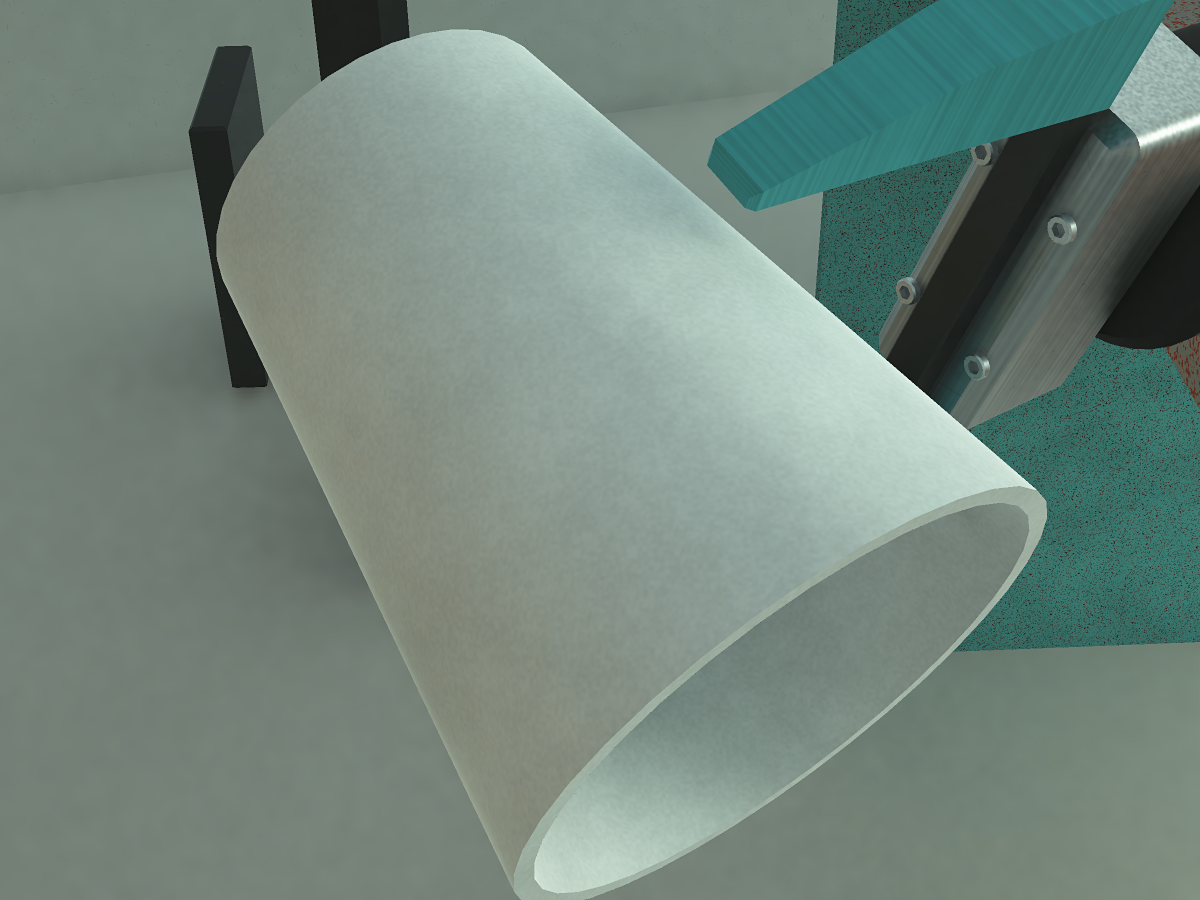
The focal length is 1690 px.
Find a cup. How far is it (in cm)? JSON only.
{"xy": [599, 458], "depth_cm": 19.8}
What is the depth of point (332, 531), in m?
1.959
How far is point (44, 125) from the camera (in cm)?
258.1
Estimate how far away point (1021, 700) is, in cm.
173.0
